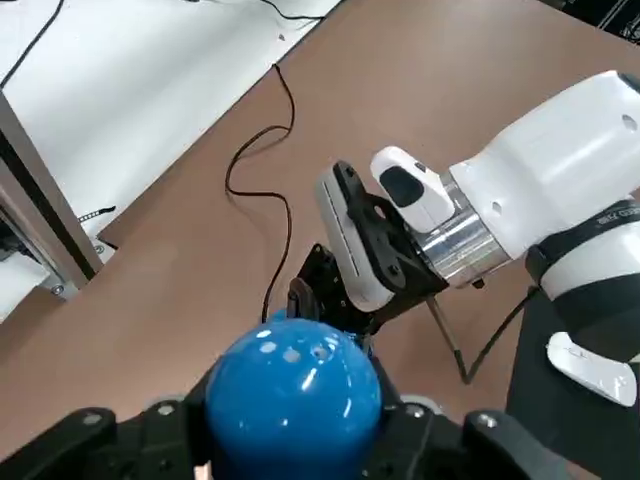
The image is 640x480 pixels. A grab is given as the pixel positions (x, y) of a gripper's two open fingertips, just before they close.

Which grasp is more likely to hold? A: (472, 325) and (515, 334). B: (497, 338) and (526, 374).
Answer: A

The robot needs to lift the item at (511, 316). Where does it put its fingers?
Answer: [[487, 316], [507, 333]]

